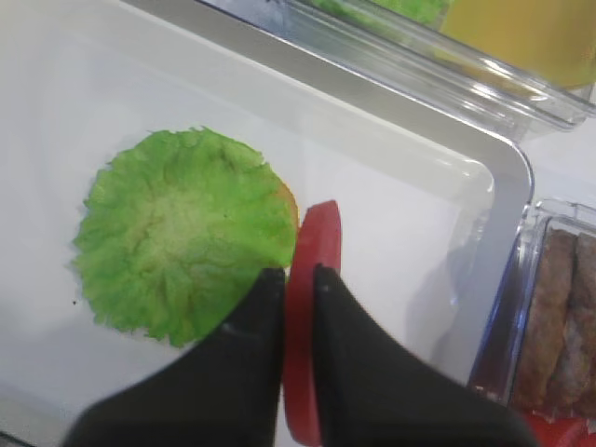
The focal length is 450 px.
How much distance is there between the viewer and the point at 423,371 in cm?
7.0

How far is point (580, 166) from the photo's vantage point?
0.30 metres

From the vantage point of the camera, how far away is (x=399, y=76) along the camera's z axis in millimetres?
278

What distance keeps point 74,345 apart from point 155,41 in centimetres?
18.6

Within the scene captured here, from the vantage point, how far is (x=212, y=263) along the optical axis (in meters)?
0.25

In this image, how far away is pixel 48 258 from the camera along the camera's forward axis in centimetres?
25.8

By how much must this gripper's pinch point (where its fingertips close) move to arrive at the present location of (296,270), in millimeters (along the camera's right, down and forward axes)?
(-1, -8, 6)

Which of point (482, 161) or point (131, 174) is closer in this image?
point (131, 174)

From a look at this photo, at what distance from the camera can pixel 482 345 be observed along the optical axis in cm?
25.5

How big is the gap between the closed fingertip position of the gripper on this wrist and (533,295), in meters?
0.14

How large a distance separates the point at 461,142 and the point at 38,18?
0.897 feet

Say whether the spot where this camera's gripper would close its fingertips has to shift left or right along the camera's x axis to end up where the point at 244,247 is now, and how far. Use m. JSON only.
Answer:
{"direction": "left", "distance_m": 0.031}

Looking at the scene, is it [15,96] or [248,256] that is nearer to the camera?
[248,256]

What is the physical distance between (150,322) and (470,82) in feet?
0.72

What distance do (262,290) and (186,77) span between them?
218mm

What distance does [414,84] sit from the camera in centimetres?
27.8

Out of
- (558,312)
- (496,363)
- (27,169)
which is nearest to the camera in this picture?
(558,312)

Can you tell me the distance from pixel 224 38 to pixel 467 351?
0.792 feet

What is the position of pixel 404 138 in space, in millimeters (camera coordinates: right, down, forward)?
(67, -46, 293)

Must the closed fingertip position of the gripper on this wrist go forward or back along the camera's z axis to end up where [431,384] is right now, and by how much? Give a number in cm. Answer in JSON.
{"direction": "back", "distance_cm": 5.8}

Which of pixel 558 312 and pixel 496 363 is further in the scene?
pixel 496 363

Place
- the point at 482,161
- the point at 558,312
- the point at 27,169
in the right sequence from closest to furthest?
the point at 558,312 → the point at 27,169 → the point at 482,161

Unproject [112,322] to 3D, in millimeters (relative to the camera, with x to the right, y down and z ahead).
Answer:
(-97, 58, 236)

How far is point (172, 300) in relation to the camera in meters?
0.24

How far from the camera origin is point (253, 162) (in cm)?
25.6

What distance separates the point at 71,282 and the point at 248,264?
0.10m

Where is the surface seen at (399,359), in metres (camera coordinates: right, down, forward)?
(0.016, 0.024, 0.074)
